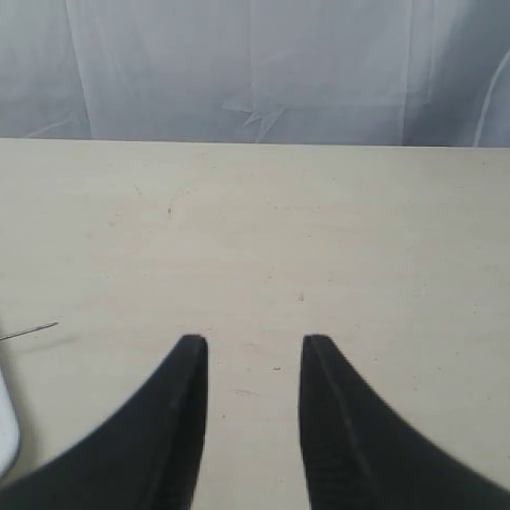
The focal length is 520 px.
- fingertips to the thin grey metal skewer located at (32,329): 12.4in
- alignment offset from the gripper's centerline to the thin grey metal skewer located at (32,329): left 6.4in, then down 5.1in
